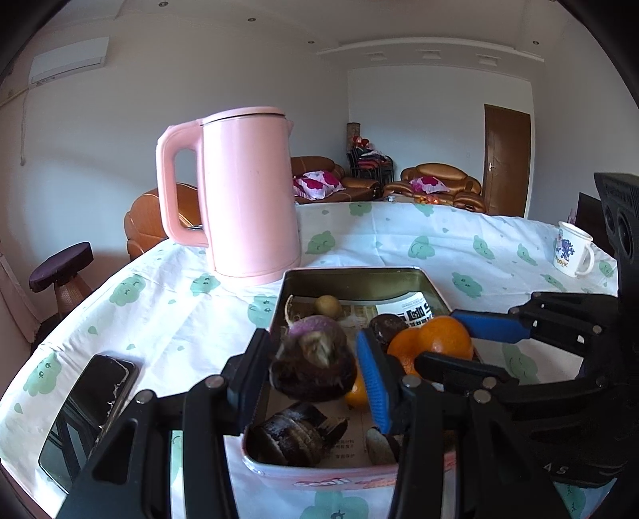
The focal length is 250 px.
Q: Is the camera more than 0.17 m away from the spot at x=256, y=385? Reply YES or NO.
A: NO.
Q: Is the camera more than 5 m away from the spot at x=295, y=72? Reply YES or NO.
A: NO.
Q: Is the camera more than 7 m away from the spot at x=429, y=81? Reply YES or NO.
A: NO.
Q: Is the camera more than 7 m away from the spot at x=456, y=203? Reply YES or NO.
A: NO.
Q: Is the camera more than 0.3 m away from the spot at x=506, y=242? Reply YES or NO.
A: YES.
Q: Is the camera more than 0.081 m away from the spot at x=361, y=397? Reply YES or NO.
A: YES.
